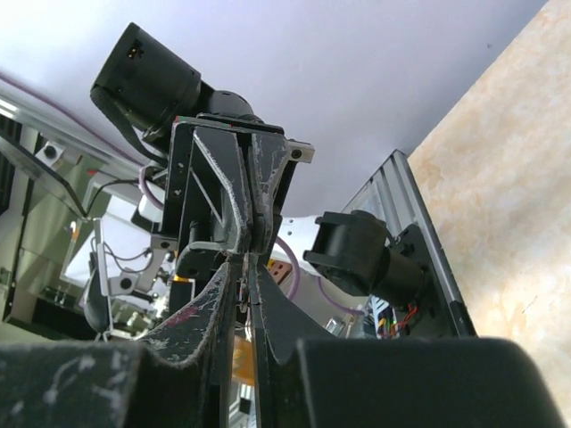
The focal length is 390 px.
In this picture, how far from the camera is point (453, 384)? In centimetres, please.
3.3cm.
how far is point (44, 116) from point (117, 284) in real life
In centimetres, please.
35.4cm.
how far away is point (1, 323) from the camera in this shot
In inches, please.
156.4in.
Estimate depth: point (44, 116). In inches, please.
27.7in.
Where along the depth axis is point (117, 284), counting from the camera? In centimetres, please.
72.6cm.
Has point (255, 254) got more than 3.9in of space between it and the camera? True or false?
True.
